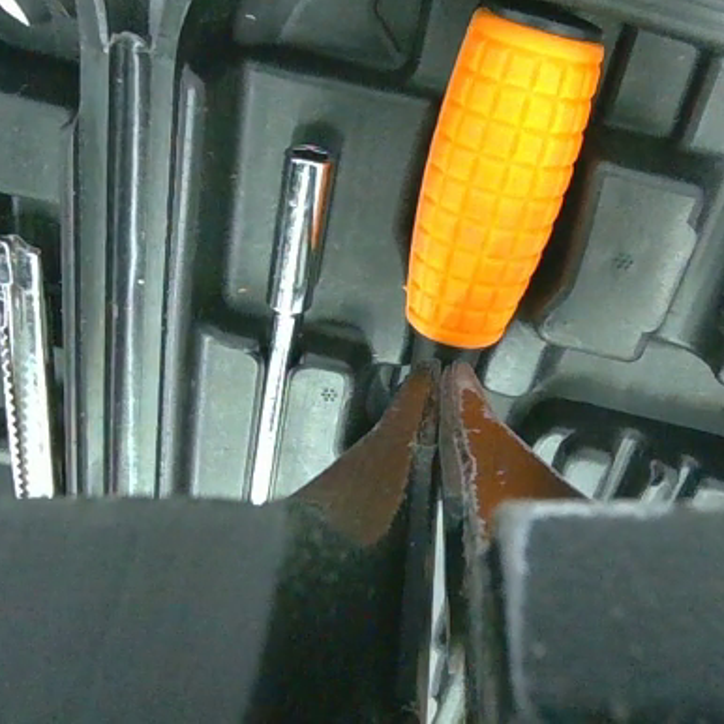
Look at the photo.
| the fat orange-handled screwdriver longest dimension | 6 centimeters |
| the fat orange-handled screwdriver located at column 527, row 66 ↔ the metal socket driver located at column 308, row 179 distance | 5 centimeters |
